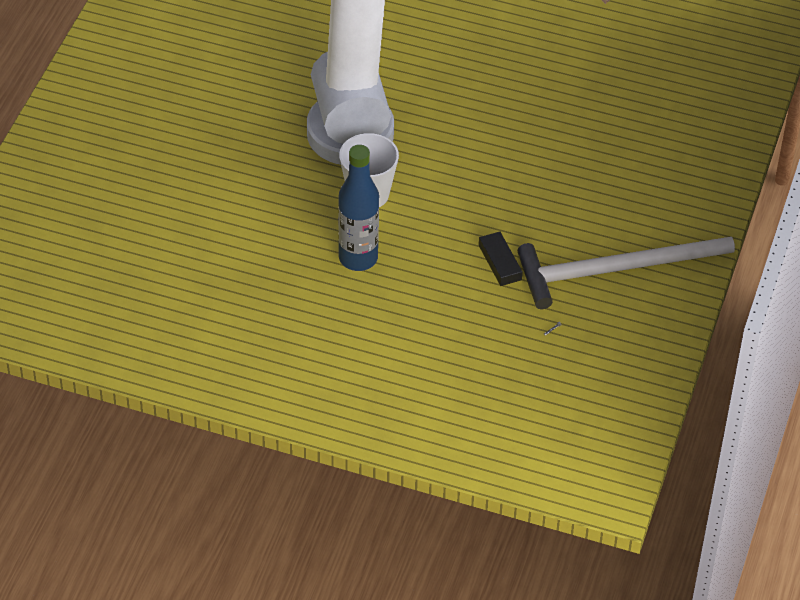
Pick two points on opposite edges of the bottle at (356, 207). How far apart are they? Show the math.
Actual span ≈ 5.8 cm
Edges: (339, 207), (378, 207)
Span in the image = 378 − 339 = 39 px
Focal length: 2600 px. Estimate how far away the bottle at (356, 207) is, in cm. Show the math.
Distance = focal length × actual span / span in the image = 2600 × 5.8 / 39 = 386.7 cm
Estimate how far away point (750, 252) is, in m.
5.08
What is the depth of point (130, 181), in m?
4.03
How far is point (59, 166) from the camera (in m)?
4.05
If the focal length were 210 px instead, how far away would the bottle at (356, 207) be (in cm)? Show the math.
Distance = focal length × actual span / span in the image = 210 × 5.8 / 39 = 31.2 cm
